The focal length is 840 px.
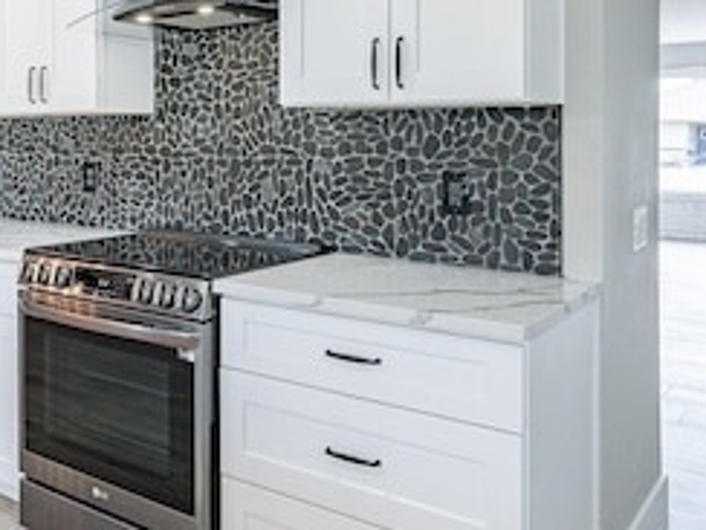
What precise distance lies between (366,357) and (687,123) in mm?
11903

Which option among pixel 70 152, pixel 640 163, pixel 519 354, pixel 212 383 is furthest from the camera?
pixel 70 152

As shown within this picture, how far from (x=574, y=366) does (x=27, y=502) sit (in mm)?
1799

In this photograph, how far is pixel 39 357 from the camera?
2.76 m

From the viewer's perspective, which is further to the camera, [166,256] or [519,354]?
[166,256]

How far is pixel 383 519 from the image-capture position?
2304mm

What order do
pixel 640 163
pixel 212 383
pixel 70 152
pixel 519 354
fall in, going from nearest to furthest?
pixel 519 354 → pixel 212 383 → pixel 640 163 → pixel 70 152

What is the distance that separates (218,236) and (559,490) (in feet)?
4.91

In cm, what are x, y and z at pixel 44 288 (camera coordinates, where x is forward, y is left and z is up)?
(269, 102, -9)

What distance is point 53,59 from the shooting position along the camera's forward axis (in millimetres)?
3186

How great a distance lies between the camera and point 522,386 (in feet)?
6.89

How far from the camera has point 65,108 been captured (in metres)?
3.23

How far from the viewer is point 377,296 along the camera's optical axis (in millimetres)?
2288

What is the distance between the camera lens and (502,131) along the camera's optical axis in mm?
2790

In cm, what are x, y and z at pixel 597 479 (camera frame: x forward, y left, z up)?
(276, -65, -58)

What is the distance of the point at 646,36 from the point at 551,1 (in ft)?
2.49

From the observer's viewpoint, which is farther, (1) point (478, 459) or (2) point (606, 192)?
(2) point (606, 192)

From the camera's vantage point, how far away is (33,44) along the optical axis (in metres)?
3.22

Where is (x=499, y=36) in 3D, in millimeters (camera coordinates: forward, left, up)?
(2424, -389, 642)

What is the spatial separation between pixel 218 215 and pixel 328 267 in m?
0.77

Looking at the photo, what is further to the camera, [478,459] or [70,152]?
[70,152]

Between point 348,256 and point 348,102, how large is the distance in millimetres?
574

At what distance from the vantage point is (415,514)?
2263 mm
